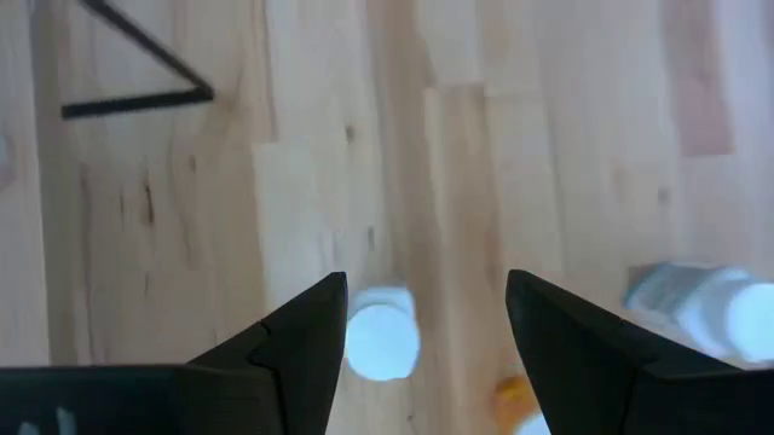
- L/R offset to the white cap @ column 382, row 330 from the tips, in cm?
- 1.4 cm to the left
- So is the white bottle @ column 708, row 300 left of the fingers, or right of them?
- right
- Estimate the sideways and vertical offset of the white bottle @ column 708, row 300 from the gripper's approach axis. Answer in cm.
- 16.1 cm to the right, 5.6 cm down
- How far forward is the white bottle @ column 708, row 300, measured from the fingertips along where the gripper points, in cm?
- 8.6 cm
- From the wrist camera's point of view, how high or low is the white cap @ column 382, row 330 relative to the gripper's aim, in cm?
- 6.3 cm down
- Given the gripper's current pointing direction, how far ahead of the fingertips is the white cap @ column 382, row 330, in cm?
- 6.9 cm
